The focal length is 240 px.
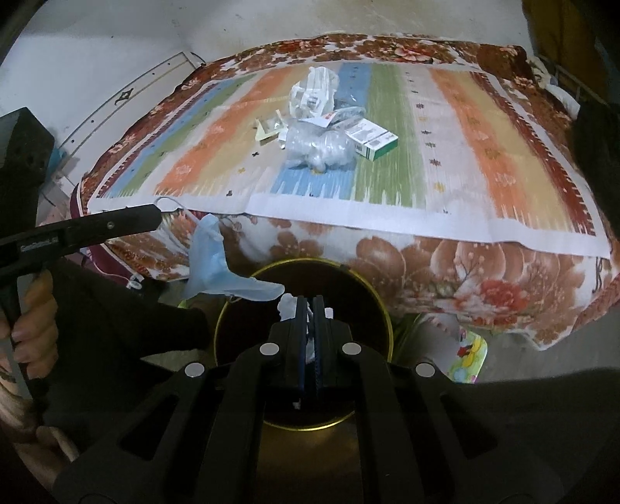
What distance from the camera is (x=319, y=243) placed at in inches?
13.35

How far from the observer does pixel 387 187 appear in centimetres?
32.6

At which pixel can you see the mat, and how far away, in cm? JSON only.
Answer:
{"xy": [484, 162], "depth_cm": 32.4}

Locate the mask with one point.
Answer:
(210, 267)

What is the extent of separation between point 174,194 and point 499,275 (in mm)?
596

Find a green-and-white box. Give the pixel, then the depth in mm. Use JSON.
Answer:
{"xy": [372, 137], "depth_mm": 364}

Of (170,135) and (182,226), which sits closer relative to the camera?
(182,226)

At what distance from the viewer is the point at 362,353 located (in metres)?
0.076

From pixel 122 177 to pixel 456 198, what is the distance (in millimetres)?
865

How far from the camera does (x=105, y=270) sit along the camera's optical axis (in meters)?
0.643

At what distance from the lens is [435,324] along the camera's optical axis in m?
0.454

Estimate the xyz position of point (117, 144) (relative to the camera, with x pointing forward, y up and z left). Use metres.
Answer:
(0.765, 0.469, 0.884)

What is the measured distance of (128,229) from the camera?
0.129m

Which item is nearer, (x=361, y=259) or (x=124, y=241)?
(x=361, y=259)

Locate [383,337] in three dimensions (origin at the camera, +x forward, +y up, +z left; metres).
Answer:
(0.283, -0.119, -0.098)

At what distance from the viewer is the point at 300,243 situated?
351mm

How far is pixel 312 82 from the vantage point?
1.334 feet

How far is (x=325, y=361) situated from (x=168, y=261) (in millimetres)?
768

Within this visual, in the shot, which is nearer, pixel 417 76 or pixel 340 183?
pixel 340 183

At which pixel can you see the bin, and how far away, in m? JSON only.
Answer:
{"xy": [378, 304], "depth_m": 0.297}

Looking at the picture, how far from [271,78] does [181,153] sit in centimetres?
50.9
